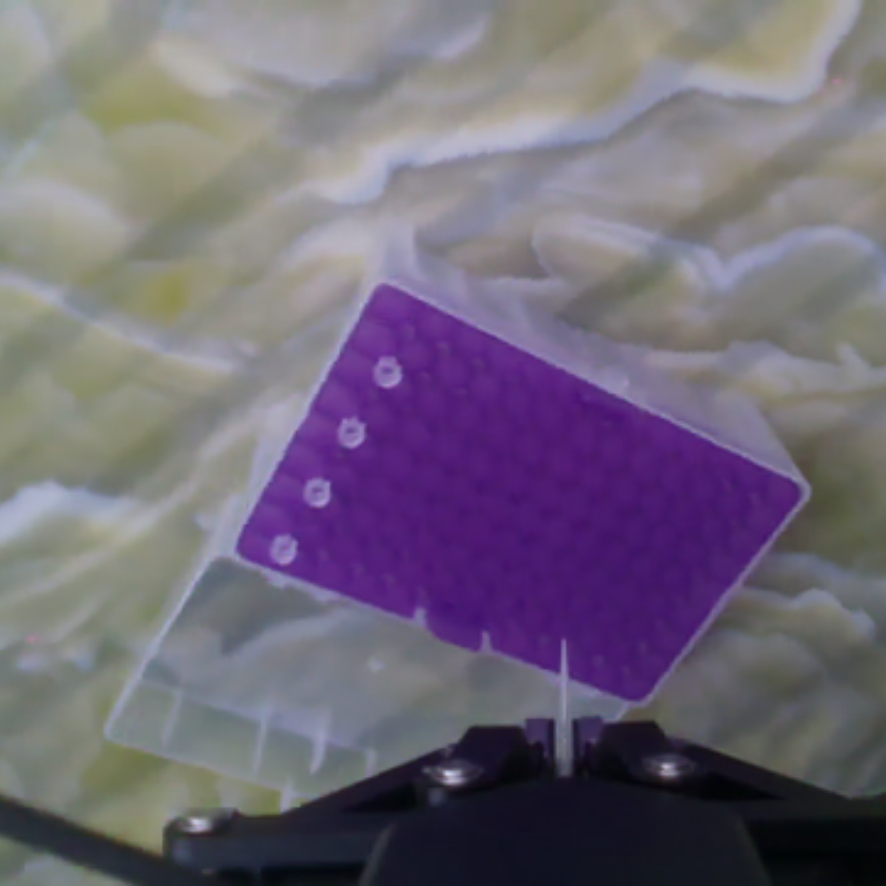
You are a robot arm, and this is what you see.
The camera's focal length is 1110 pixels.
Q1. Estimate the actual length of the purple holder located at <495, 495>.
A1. Roughly 4.6 inches.

